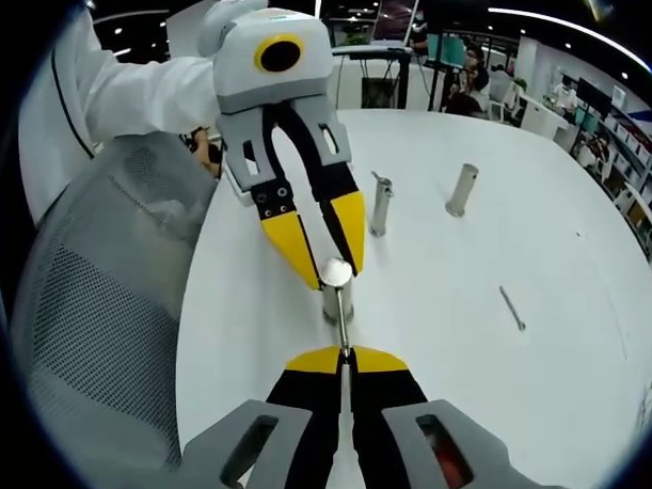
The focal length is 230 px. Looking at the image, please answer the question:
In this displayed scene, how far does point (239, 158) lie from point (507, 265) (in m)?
0.273

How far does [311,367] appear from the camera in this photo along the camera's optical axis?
0.281 feet

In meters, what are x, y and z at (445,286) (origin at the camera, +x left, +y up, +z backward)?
(-0.110, -0.039, -0.187)

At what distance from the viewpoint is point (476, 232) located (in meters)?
0.225

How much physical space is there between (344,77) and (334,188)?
1965mm

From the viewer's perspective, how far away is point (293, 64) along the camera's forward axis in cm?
10.1

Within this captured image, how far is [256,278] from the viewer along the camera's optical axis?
20.8 centimetres

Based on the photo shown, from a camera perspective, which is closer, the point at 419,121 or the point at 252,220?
the point at 252,220

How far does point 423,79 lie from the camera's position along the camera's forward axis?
1.395m

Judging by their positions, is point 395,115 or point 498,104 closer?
point 395,115

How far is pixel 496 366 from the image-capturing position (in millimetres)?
131

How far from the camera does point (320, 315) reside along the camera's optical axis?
0.181m

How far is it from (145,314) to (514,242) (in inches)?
17.21

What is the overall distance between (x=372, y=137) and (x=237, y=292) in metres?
0.353

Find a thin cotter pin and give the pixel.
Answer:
(342, 312)

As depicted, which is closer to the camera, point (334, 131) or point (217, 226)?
point (334, 131)

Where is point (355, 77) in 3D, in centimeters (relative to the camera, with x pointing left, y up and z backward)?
(-23.3, 139.2, -150.7)

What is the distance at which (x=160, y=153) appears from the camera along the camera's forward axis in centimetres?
23.4
